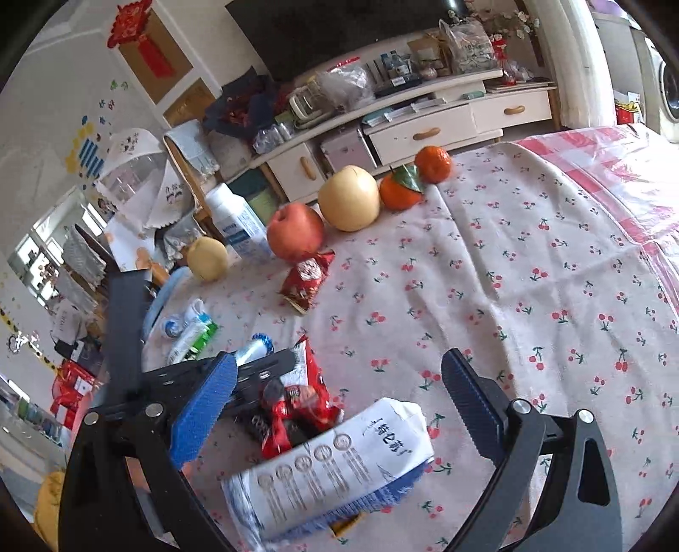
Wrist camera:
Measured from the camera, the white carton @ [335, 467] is eleven centimetres away.
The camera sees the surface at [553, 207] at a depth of twenty centimetres.
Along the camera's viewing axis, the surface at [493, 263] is twenty centimetres out.
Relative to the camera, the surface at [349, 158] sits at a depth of one hundred nineteen centimetres.
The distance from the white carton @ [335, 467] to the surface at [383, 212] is twenty-nine centimetres.
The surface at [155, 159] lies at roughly one hundred three centimetres from the camera.
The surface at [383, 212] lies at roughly thirty-three centimetres from the camera.
